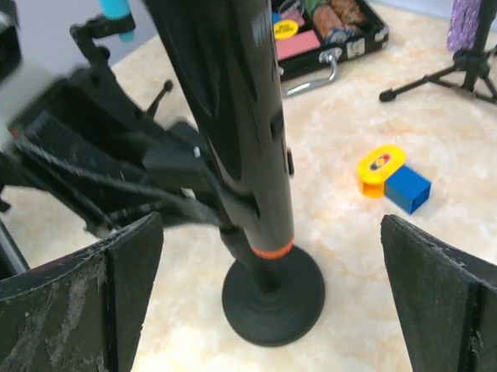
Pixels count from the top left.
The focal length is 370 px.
Q: 9 centimeters forward along the gripper axis — would that still leave it short of the round-base stand at 272,317? Return JSON.
A: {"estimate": false}
Q: What distance lies between the yellow block at 384,161 and the tips of the gripper? Use cm. Return JSON.
A: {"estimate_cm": 30.3}
Q: Robot, is the blue block at 406,184 under 59 centimeters from your finger tips? Return JSON.
A: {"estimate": true}
